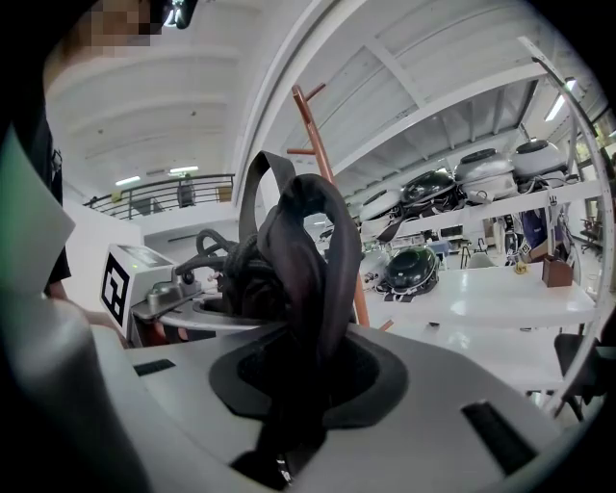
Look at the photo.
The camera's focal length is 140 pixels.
### What's the depth of pixel (378, 285) in this frame?
1034 mm

### depth of pixel (409, 278)
774 mm

### Measure how much further back pixel (425, 140) is relative to pixel (292, 274).
506 mm

### depth from camera for pixel (232, 238)
4336 mm

### closer to camera: pixel (385, 291) or pixel (391, 148)?
Pixel (391, 148)

### Length of the straight line joining pixel (292, 274) and pixel (385, 291)?
1031 mm

